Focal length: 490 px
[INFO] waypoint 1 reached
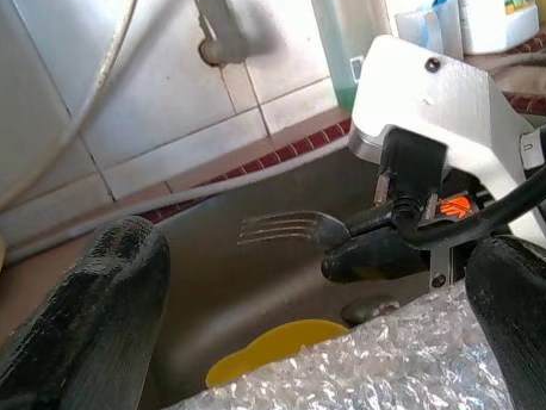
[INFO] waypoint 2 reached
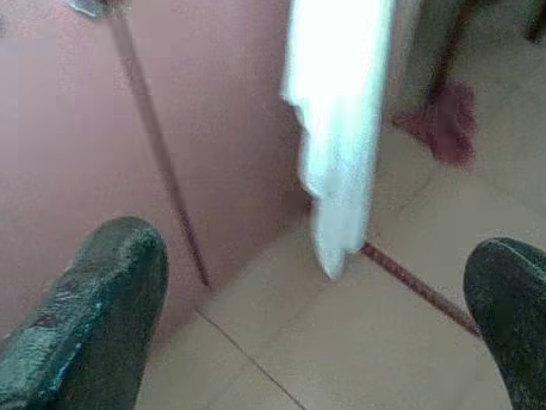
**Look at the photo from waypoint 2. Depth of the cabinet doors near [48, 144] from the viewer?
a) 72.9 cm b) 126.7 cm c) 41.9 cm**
c) 41.9 cm

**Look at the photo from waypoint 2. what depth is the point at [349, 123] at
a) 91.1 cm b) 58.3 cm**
b) 58.3 cm

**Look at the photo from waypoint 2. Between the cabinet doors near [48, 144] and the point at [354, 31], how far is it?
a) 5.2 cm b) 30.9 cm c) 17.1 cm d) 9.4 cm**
b) 30.9 cm

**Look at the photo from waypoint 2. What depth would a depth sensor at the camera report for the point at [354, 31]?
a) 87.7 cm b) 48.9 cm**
b) 48.9 cm

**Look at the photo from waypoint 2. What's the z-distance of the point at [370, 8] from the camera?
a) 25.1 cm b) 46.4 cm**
b) 46.4 cm

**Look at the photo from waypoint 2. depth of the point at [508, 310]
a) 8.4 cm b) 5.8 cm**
a) 8.4 cm

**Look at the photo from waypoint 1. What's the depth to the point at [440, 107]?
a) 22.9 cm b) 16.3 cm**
b) 16.3 cm

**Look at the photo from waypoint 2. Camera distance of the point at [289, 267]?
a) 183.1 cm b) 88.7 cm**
b) 88.7 cm

